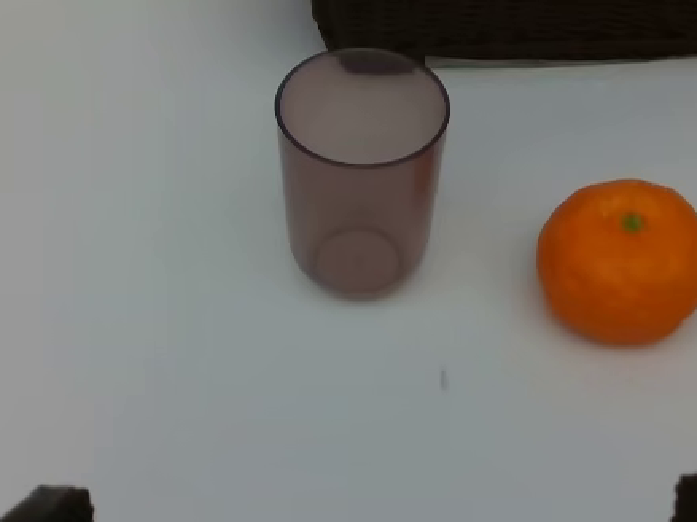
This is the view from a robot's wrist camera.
With the spot at (570,250) as zero, what's the depth of the spot at (422,27)? Measure in meters.
0.098
0.47m: is the purplish cup at pixel (363,172) farther than that from the camera? (Y/N)
N.
Where along the depth axis is the tangerine at pixel (627,261), counting from the camera? Measure in meters.
0.402
Let me check the distance from the spot at (658,280) to the tangerine at pixel (627,261). Measure in meters.
0.014
What is the depth value of the spot at (670,257)? Measure in meters.
0.403
